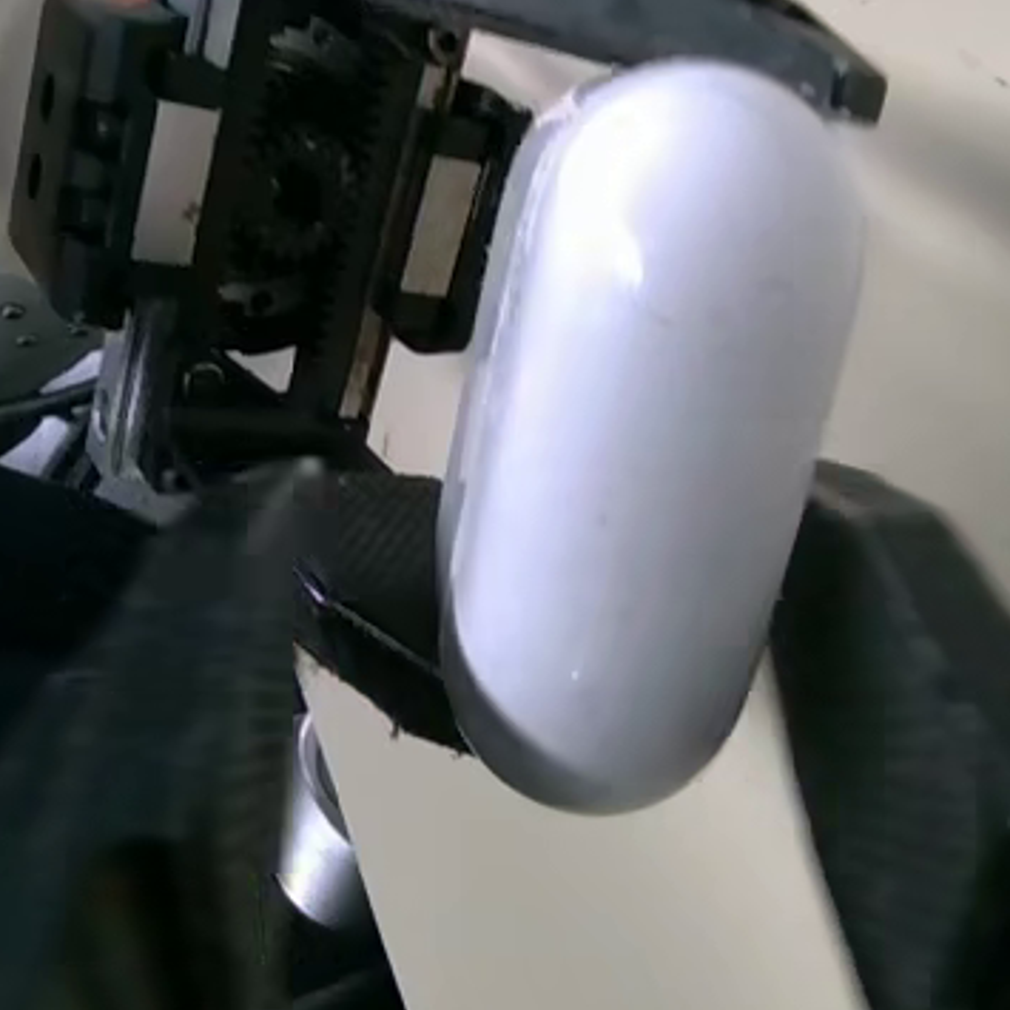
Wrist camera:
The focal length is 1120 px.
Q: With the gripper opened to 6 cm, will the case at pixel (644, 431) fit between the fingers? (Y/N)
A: Y
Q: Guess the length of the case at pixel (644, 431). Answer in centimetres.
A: 5.0 cm, roughly.
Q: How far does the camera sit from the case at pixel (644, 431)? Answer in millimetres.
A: About 68 mm from the camera.
